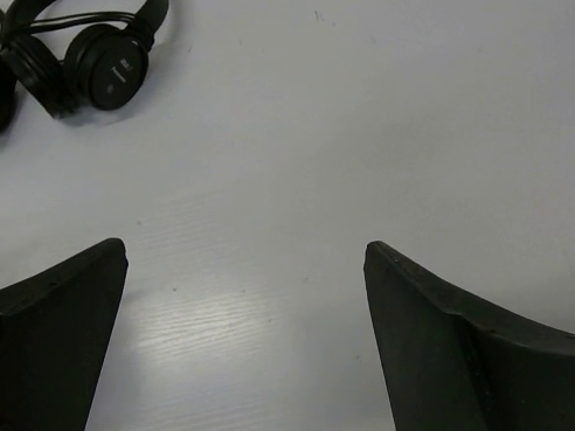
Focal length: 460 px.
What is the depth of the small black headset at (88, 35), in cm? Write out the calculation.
Physical size ~ 12.9 cm
Edge pixels: (1, 47), (159, 26)
Size in pixels = sqrt((159 - 1)**2 + (47 - 26)**2) = 159 px
Depth = focal length * physical size / size in pixels = 460 * 12.9 / 159 = 37.3 cm
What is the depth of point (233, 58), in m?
0.40
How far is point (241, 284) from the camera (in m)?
0.34
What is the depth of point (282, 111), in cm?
37.6
